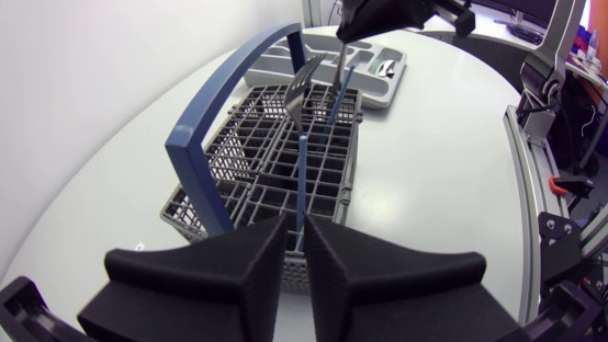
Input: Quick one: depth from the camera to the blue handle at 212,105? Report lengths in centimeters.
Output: Estimated at 12.3 centimeters.
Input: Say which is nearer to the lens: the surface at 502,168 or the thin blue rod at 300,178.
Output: That's the thin blue rod at 300,178.
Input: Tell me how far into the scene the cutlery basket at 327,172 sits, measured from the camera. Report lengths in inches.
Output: Approximately 8.1 inches.
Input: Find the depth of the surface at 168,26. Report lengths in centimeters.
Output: It's about 57.7 centimeters away.
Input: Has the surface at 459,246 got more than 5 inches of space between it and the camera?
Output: Yes
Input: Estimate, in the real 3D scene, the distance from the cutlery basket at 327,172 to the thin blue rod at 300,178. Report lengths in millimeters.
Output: Estimated: 63 millimeters.
